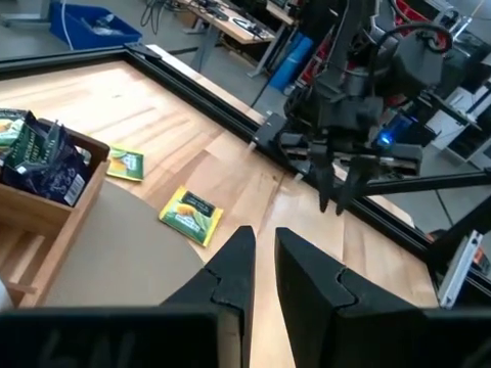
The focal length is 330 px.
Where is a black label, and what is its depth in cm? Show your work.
Position in the image: (204, 208)
Opposite edges: (184, 196), (213, 212)
Apparent span = √((213 - 184)² + (212 - 196)²) = 33 px
Real span ≈ 4.2 cm
Distance from the camera = focal length × real span / apparent span = 330 × 4.2 / 33 = 42.0 cm
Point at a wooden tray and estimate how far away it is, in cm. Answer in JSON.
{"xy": [24, 225], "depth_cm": 27.7}
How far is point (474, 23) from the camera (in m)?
3.660
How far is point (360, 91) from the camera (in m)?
0.425
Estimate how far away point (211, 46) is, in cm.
206.9
